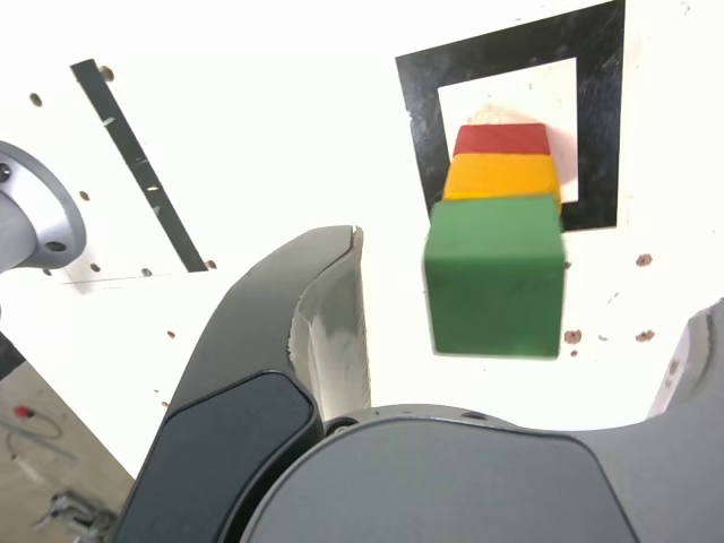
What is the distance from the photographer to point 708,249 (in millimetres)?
225

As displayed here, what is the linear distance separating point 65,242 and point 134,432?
0.29 meters

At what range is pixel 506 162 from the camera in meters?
0.17

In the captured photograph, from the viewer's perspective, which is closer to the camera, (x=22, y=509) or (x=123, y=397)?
(x=123, y=397)

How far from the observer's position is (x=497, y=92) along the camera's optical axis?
0.687ft

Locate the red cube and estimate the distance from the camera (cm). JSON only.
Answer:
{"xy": [500, 140], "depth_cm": 19.6}

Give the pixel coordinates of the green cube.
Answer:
[497, 275]

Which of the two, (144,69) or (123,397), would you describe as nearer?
(144,69)

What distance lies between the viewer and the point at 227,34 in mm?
226

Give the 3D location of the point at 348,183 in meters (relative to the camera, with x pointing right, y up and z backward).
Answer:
(-0.006, 0.051, -0.258)

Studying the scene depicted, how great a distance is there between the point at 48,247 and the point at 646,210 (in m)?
0.40

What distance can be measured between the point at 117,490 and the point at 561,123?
317.0 centimetres

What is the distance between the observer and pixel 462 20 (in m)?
0.20

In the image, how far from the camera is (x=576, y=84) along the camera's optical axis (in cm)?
19.9

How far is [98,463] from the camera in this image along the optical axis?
2465 mm

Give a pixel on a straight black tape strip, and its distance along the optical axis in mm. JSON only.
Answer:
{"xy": [139, 164], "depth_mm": 289}

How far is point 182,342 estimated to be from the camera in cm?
39.0

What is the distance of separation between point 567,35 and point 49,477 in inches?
141.02

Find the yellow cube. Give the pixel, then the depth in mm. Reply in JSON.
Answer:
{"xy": [500, 177], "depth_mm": 164}

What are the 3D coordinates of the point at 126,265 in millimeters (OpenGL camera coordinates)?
(-186, 5, -350)

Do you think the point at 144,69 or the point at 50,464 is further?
the point at 50,464
